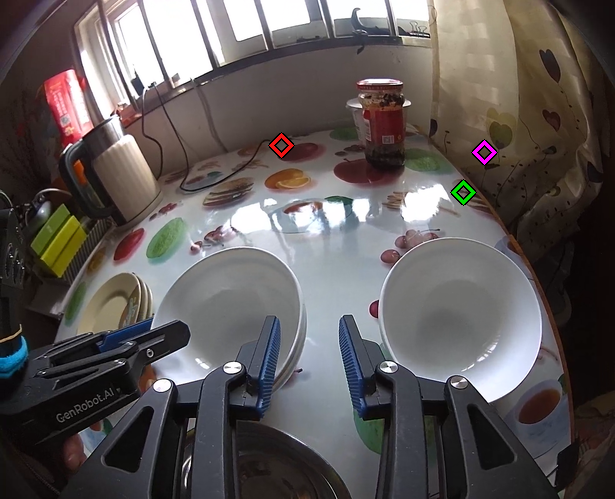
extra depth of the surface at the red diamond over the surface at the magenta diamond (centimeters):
16
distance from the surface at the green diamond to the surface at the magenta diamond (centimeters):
18
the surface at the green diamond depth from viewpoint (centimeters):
26
